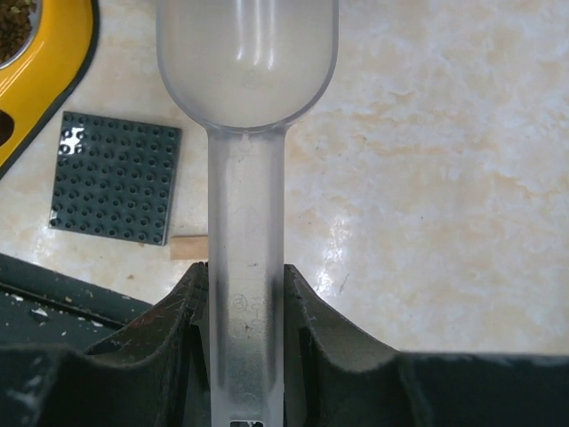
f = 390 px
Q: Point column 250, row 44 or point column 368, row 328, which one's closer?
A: Point column 250, row 44.
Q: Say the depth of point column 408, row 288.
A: 17.2 inches.
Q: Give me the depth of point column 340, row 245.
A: 16.9 inches.
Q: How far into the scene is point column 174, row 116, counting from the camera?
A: 16.2 inches.
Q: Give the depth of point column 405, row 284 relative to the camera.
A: 17.2 inches.
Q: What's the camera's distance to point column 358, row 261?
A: 17.0 inches.
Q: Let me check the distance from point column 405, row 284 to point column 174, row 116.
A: 12.4 inches.
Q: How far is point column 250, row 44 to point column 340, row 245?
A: 13.5 inches.
